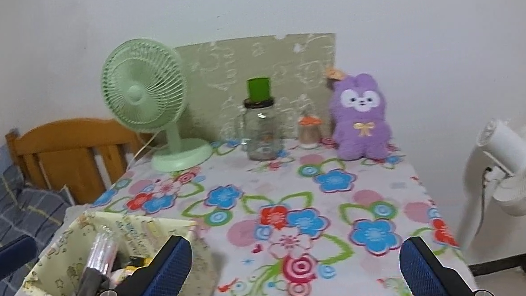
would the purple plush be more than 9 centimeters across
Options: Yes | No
Yes
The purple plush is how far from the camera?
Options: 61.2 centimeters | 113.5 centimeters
61.2 centimeters
